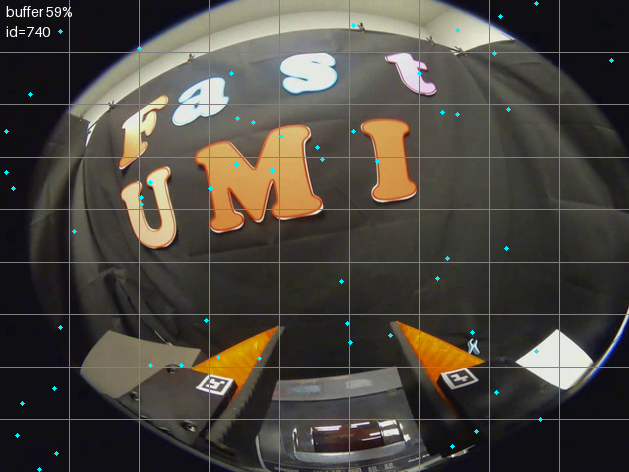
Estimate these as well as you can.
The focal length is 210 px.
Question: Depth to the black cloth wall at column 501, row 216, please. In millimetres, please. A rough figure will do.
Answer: 698

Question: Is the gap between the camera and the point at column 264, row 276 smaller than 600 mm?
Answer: No.

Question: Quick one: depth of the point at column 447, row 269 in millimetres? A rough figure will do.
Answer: 732

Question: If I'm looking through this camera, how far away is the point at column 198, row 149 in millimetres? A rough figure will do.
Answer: 622

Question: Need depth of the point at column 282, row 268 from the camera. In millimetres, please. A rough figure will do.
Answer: 715

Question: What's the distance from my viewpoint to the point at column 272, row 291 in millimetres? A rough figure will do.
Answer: 738

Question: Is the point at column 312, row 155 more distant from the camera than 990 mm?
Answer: No.

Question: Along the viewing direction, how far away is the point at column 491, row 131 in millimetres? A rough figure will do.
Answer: 629

